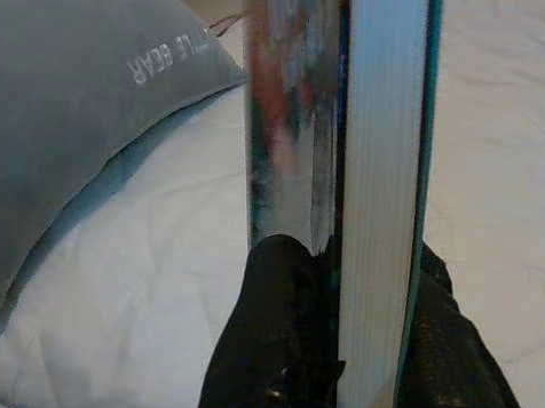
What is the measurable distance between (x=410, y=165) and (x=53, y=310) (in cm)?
37.1

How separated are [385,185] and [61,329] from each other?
360 mm

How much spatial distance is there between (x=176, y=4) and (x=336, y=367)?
55.2cm

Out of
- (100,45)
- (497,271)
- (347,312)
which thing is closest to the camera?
(347,312)

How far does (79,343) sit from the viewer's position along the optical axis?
0.35 m

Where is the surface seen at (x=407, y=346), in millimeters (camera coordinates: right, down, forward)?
(18, 19, 62)

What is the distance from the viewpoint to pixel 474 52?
66.1cm

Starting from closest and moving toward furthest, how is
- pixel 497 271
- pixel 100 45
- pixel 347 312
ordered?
pixel 347 312
pixel 497 271
pixel 100 45

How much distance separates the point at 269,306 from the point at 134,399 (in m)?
0.30

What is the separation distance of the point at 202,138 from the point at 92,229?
0.524 feet

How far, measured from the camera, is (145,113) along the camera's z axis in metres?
0.48

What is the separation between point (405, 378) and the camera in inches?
2.41

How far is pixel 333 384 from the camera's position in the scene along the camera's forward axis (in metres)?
0.06

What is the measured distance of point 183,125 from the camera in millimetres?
545

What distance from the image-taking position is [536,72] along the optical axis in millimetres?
595

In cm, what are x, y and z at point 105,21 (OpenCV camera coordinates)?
(-15.5, -17.1, 45.2)

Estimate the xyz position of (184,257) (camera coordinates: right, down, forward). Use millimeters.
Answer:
(-70, 44, 380)

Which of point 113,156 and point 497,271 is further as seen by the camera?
point 113,156

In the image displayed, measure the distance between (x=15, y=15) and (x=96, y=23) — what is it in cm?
6.8

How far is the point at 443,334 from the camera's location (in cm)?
6.3

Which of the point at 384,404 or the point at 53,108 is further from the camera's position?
the point at 53,108

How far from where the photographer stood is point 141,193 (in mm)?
449

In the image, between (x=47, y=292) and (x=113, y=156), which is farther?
(x=113, y=156)
